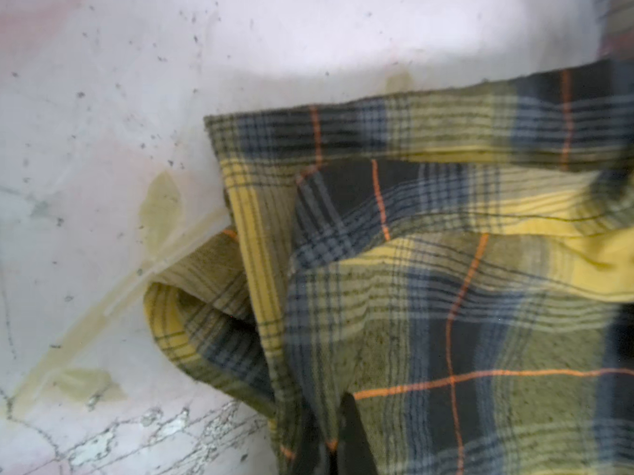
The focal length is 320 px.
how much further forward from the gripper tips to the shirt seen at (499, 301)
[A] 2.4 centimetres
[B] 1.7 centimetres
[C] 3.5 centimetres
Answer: [C] 3.5 centimetres
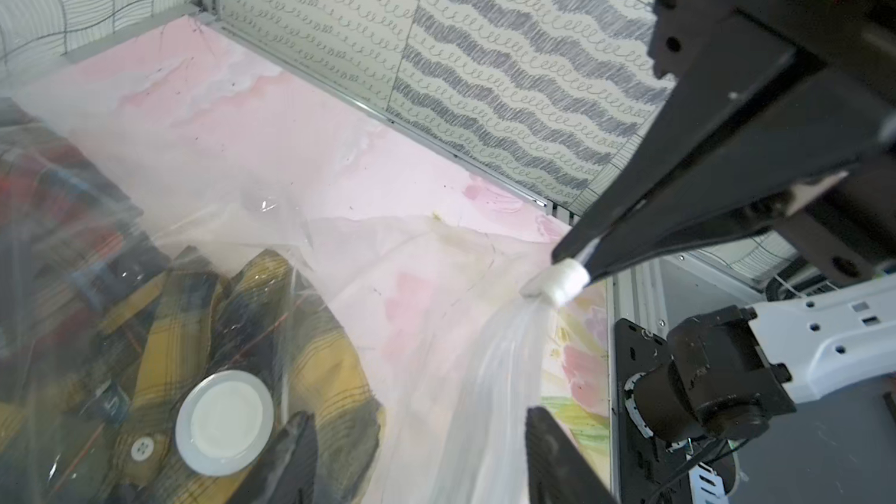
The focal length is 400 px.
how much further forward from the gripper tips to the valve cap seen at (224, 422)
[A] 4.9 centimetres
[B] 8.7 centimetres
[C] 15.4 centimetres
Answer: [B] 8.7 centimetres
